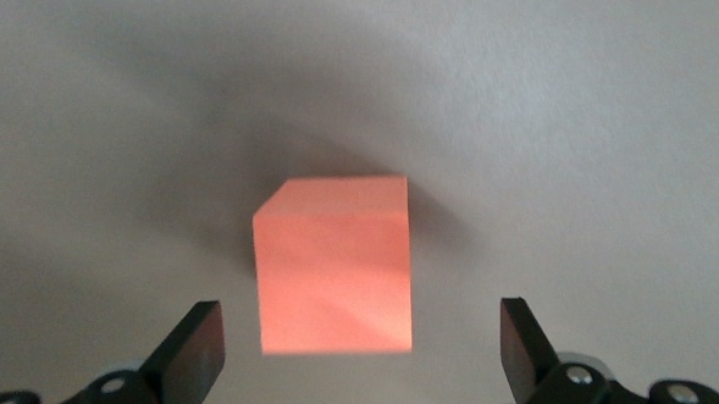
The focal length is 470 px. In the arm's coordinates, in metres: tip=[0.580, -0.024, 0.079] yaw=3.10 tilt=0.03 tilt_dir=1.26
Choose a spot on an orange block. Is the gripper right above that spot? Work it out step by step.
Orange block: pixel (332, 236)
Where the gripper would land: (365, 277)
Offset right in the picture ≈ -0.013 m
Offset up in the picture ≈ 0.016 m
Picture right, in the arm's axes = (cos(yaw), sin(yaw)) = (cos(3.10), sin(3.10)) = (-0.999, 0.042)
Picture up, in the arm's axes = (-sin(yaw), cos(yaw)) = (-0.042, -0.999)
Move = offset right × picture right + offset up × picture up = -0.013 × (-0.999, 0.042) + 0.016 × (-0.042, -0.999) = (0.012, -0.017) m
Goal = tip + move = (0.580, -0.024) + (0.012, -0.017) = (0.592, -0.041) m
Distance to move = √(0.012² + (-0.017)²) = 0.021 m
Lined up (within 0.02 m)? 0.021 ≥ 0.02, so no
